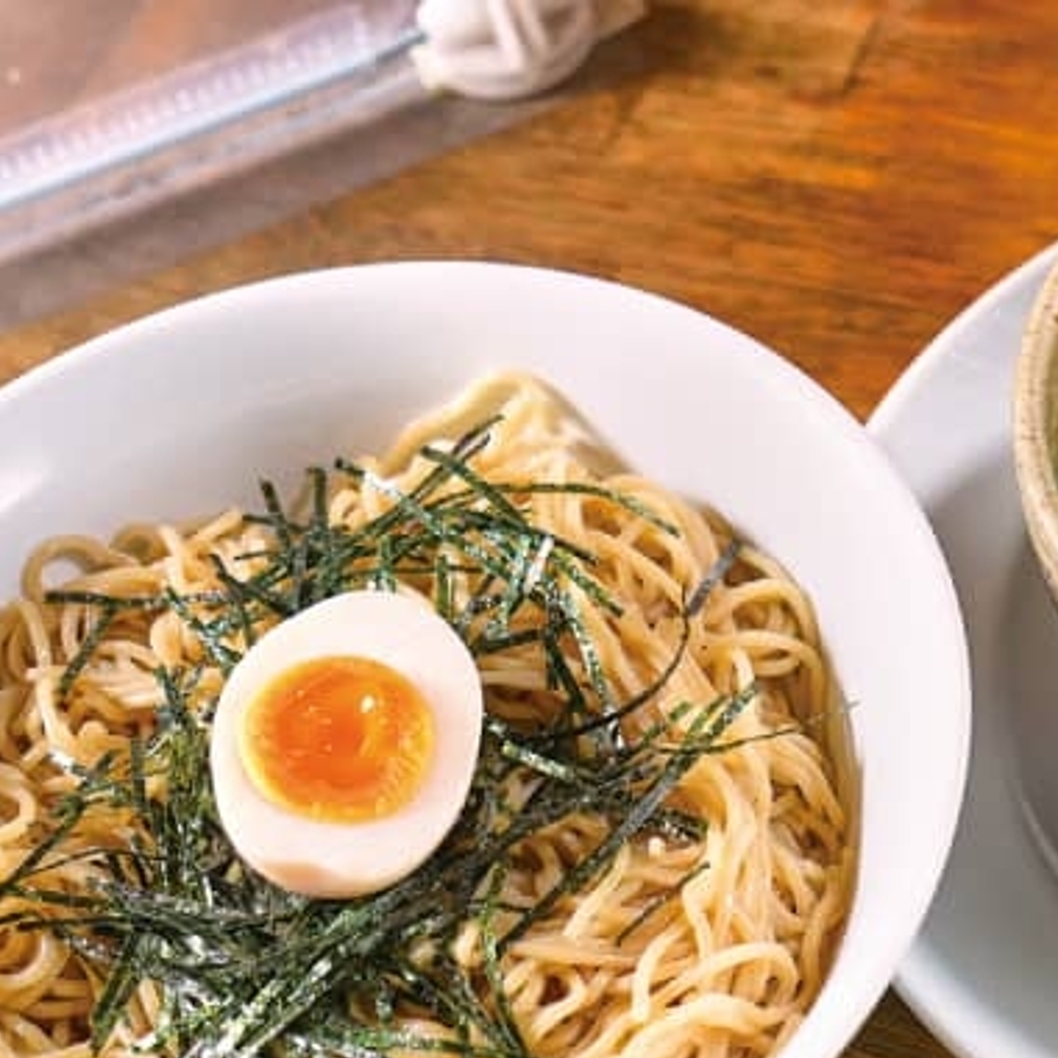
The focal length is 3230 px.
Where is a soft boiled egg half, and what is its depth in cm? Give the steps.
Pixel: (346, 744)
Opposite edges: (285, 886), (410, 594)
Size in pixels = sqrt((410 - 285)**2 + (886 - 594)**2) = 318 px
Physical size ~ 5.2 cm
Depth = focal length * physical size / size in pixels = 3230 * 5.2 / 318 = 52.8 cm
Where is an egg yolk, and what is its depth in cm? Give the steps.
Pixel: (338, 739)
Opposite edges: (240, 739), (435, 739)
Size in pixels = 435 - 240 = 195 px
Physical size ~ 3.2 cm
Depth = focal length * physical size / size in pixels = 3230 * 3.2 / 195 = 53.0 cm
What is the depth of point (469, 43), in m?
0.706
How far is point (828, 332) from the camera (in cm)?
64.8
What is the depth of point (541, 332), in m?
0.582
